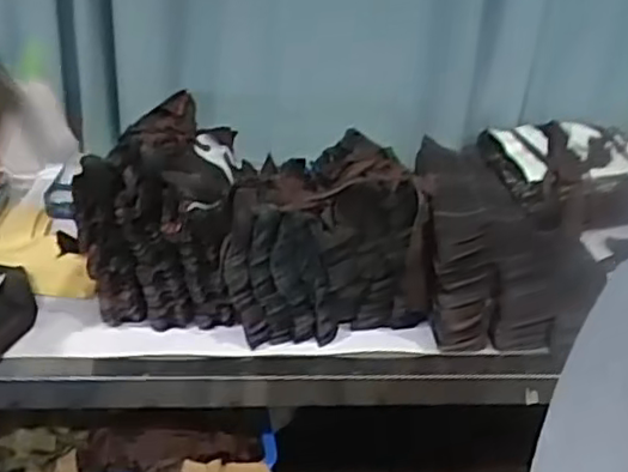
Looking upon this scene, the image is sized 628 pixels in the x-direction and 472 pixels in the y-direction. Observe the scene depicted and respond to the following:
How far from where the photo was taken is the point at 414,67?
6.128 feet

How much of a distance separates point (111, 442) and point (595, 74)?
128.4 centimetres

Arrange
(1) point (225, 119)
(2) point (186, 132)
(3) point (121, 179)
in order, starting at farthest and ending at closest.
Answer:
1. (1) point (225, 119)
2. (2) point (186, 132)
3. (3) point (121, 179)

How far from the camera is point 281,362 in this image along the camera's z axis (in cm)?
102.1

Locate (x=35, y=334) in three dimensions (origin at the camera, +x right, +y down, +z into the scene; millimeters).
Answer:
(-370, 131, 1028)

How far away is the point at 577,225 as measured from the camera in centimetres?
134.4

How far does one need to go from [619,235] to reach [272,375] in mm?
753

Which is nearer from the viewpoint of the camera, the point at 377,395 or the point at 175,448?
the point at 377,395

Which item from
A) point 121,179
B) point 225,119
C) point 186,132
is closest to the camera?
point 121,179

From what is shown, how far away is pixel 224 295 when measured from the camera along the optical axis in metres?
1.048

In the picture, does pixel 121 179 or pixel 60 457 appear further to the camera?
pixel 60 457

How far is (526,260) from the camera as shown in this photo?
100.9 cm

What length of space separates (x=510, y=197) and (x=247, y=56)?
0.540m

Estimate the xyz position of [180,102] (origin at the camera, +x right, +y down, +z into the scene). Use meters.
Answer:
(-0.200, -0.200, 1.146)

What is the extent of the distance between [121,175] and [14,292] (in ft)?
0.875

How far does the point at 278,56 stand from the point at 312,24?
3.57 inches

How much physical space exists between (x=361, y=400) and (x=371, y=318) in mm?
122

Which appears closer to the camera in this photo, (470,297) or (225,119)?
(470,297)

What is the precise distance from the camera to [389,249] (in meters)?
1.026

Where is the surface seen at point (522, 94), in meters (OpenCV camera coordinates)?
(0.464, -0.316, 1.673)

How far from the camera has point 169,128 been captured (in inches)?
41.84

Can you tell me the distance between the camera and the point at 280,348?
1.043 meters

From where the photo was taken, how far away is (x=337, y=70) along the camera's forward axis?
5.397 ft
